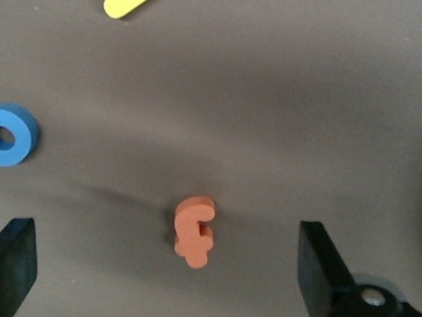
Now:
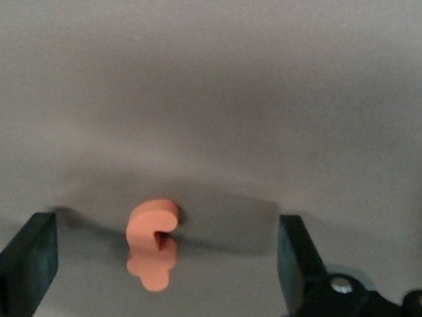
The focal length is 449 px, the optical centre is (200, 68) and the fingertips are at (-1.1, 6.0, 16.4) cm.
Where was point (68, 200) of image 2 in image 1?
[127, 196]
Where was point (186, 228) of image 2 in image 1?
[222, 216]
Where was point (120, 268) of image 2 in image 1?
[168, 251]
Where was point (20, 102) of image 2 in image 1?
[90, 122]
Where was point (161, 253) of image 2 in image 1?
[201, 238]
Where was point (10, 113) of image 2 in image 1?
[82, 131]
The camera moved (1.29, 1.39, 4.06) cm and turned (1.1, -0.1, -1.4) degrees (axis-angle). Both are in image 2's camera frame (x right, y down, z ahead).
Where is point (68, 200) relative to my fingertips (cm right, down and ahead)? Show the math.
Same point in image 1: (127, 196)
Lens distortion: small
Corrected for the turn = (127, 196) rotated by (-1.1, 0.1, 1.4) degrees = (124, 204)
Disparity in x = 124 − 68 = 56 px
Pixels from centre = 124 − 200 = -76 px
Depth = (focal length × move right − pixels from centre × move ahead) ÷ disparity = (449 × 1.29 − (-76) × 4.06) ÷ 56 = (579.21 − (-308.56)) ÷ 56 = 887.77 ÷ 56 = 15.9 cm
Right of the camera = (x − centre x) × depth ÷ focal length = (68 − 200) × 15.9 ÷ 449 = -4.7 cm
Down from the camera = (y − centre y) × depth ÷ focal length = (200 − 68) × 15.9 ÷ 449 = 4.7 cm
Offset = (right, down, depth) − fingertips = (-4.7, 4.7, 15.9) − (-1.1, 6.0, 16.4) = (-3.6, -1.3, -0.5) cm
Between the fingers? maybe
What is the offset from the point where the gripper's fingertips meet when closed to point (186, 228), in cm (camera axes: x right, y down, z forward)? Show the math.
Same point in image 1: (222, 216)
Lens distortion: small
Corrected for the turn = (222, 216) rotated by (-1.1, 0.1, 1.4) degrees = (219, 226)
Disparity in x = 219 − 186 = 33 px
Pixels from centre = 219 − 200 = 19 px
Depth = (focal length × move right − pixels from centre × move ahead) ÷ disparity = (449 × 1.29 − 19 × 4.06) ÷ 33 = (579.21 − 77.14) ÷ 33 = 502.07 ÷ 33 = 15.2 cm
Right of the camera = (x − centre x) × depth ÷ focal length = (186 − 200) × 15.2 ÷ 449 = -0.5 cm
Down from the camera = (y − centre y) × depth ÷ focal length = (228 − 68) × 15.2 ÷ 449 = 5.4 cm
Offset = (right, down, depth) − fingertips = (-0.5, 5.4, 15.2) − (-1.1, 6.0, 16.4) = (0.6, -0.6, -1.2) cm
Between the fingers? yes
